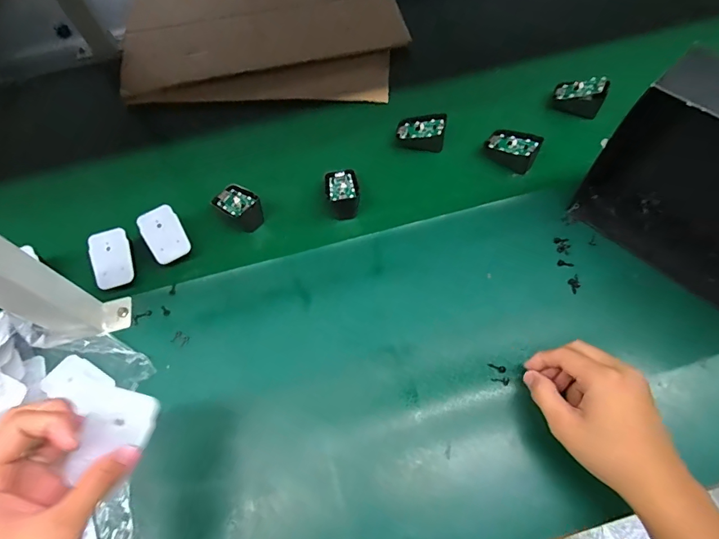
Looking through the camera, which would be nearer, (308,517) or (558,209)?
(308,517)

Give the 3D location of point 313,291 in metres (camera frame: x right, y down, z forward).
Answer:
(-0.053, 0.026, 0.473)

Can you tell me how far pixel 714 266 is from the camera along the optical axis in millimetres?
459

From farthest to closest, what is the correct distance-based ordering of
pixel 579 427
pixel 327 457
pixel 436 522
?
pixel 327 457 → pixel 436 522 → pixel 579 427

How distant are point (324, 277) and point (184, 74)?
457 millimetres

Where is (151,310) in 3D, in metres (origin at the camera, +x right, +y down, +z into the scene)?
(-0.243, 0.048, 0.473)

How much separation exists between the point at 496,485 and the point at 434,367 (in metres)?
0.118

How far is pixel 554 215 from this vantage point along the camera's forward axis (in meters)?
0.499

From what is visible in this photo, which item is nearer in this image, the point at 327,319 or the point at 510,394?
the point at 510,394

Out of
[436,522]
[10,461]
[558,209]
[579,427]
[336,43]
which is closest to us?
[10,461]

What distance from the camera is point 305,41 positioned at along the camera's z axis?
0.699 m

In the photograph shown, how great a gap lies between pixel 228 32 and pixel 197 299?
483mm

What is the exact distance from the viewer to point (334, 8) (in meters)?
0.709

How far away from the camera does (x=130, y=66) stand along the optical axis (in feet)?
2.186

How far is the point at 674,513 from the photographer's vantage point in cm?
29.2

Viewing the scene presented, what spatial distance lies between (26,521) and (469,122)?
0.627 metres

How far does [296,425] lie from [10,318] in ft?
1.026

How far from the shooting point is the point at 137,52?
0.669 metres

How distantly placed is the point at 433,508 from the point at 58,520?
0.944 feet

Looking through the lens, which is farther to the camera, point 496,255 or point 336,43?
point 336,43

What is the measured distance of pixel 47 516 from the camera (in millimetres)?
244

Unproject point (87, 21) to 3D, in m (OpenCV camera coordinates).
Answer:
(-0.454, -0.414, 0.676)

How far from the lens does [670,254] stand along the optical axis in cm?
48.1
